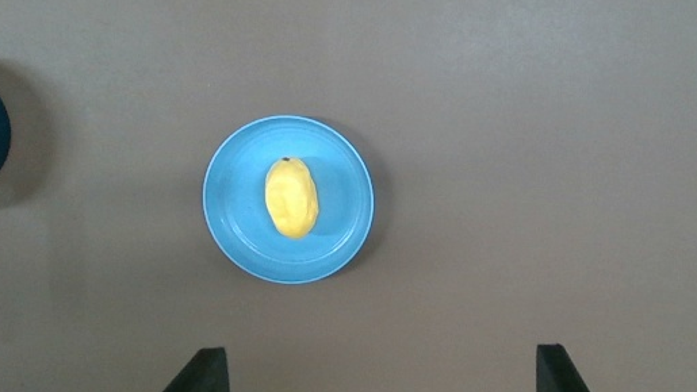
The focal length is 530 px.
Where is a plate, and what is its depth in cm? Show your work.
Pixel: (241, 226)
Edges: (203, 199), (372, 199)
Apparent span = 372 - 203 = 169 px
True span ≈ 19.6 cm
Distance = focal length * true span / apparent span = 530 * 19.6 / 169 = 61.5 cm
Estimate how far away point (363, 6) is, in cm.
58.8
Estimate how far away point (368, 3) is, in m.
0.588
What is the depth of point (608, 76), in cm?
59.5
